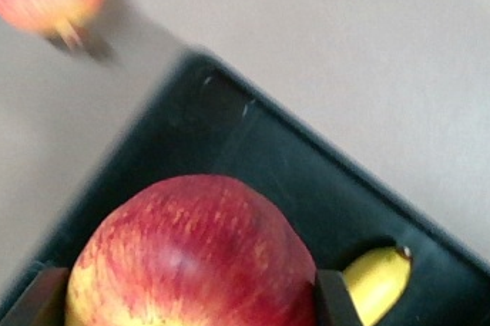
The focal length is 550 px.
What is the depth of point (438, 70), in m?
0.409
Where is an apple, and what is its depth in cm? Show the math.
Position in the image: (191, 311)
Opposite edges: (66, 306), (314, 306)
Size in the image = 314 − 66 = 248 px
True size ≈ 6.5 cm
Distance from the camera = focal length × true size / size in the image = 550 × 6.5 / 248 = 14.4 cm
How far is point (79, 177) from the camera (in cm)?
42.5
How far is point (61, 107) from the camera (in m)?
0.418
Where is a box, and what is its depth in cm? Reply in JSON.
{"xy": [249, 155], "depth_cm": 41.8}
